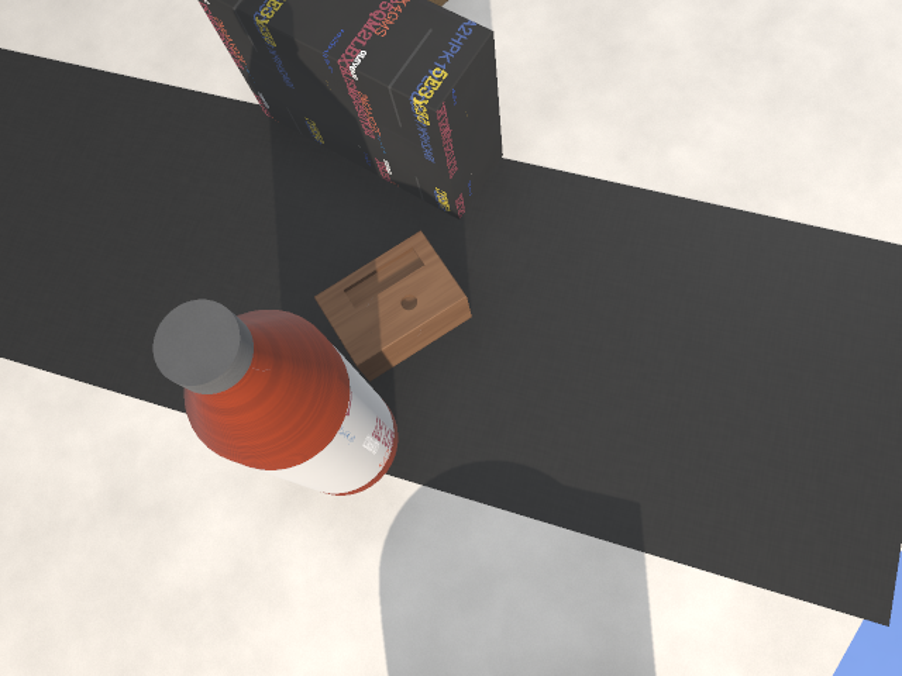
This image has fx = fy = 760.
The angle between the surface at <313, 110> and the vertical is 0°.
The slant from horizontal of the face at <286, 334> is 65°.
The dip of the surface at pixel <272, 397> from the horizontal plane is 65°.
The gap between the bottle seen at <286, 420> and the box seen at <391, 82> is 5 inches.
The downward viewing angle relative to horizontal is 72°.
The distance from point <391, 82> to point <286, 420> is 7 inches.
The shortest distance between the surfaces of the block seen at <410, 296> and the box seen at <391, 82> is 1 inch.
